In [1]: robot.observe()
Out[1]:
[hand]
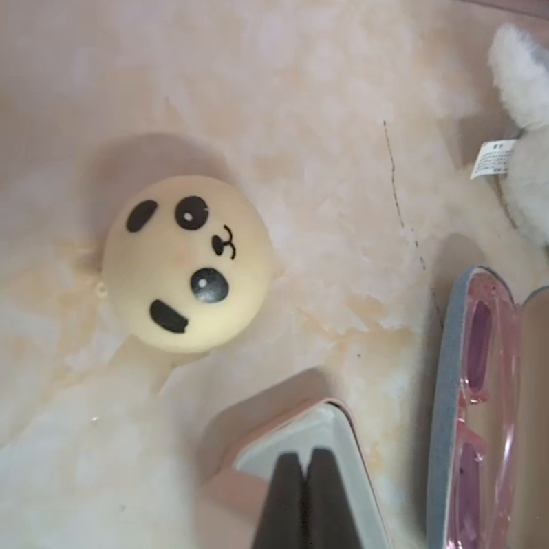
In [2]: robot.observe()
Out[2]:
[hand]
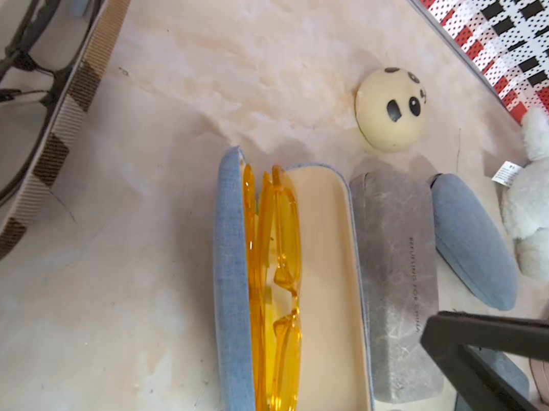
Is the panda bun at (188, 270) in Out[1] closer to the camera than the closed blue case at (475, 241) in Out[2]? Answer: yes
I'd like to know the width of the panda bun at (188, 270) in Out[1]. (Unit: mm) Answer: 66 millimetres
